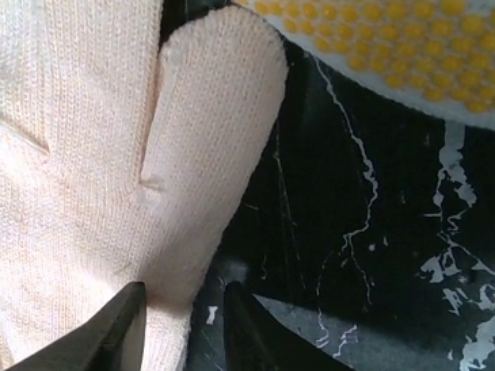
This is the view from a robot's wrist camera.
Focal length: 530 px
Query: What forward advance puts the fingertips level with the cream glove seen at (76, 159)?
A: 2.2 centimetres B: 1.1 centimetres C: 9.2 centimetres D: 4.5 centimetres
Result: A
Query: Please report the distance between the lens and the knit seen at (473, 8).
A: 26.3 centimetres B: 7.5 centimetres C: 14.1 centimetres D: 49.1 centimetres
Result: B
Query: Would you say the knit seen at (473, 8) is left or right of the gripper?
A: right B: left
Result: A
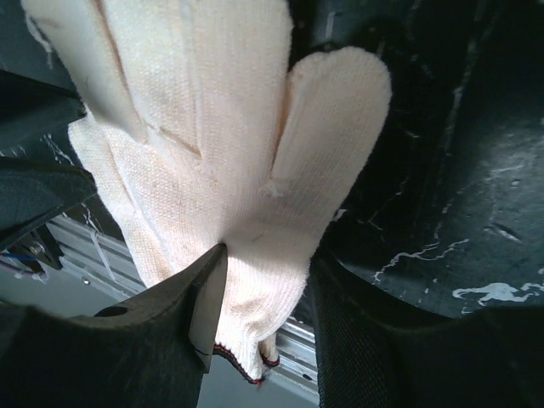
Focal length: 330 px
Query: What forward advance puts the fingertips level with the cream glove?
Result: 1.4 centimetres
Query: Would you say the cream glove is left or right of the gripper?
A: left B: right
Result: A
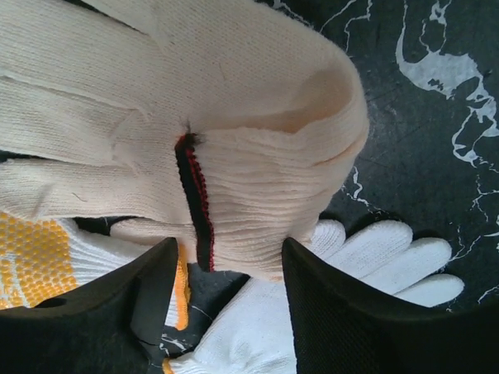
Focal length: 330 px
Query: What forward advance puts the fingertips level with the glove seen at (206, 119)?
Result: 1.7 centimetres
